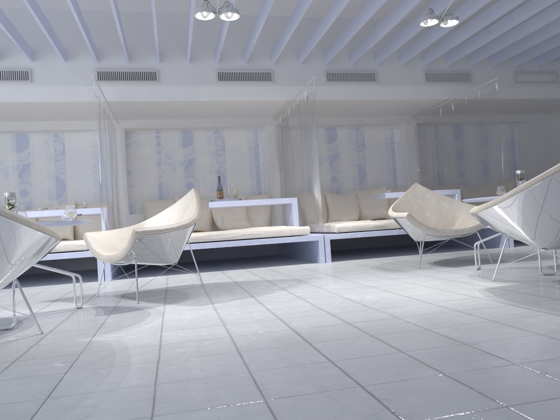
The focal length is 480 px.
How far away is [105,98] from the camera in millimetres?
5437

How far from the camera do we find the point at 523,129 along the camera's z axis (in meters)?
8.14

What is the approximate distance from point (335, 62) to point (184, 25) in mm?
1956

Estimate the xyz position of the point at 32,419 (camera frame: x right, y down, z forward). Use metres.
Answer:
(-0.61, 0.52, 1.20)

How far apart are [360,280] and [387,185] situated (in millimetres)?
4452

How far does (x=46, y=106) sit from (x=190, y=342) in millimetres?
4823

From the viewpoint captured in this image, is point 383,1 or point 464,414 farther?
point 383,1

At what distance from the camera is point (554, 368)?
1.32 m

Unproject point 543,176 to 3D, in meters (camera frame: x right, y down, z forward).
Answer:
(1.34, -0.17, 2.47)

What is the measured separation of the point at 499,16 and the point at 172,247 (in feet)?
13.7

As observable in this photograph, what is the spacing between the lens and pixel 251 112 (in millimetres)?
6675

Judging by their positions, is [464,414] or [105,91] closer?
[464,414]

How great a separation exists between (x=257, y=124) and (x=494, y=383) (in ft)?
20.1

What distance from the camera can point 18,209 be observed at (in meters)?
6.51

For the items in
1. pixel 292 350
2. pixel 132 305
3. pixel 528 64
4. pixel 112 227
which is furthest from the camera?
pixel 528 64

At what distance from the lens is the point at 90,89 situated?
563 centimetres

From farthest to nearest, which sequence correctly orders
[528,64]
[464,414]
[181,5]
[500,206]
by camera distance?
[528,64], [181,5], [500,206], [464,414]

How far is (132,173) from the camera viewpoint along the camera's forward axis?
22.5 ft

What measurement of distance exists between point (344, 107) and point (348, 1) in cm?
232

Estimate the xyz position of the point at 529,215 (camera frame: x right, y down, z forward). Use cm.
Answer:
(133, 3, 259)

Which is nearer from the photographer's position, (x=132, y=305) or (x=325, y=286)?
(x=132, y=305)

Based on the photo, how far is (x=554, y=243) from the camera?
262cm

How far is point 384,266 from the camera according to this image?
14.3 feet
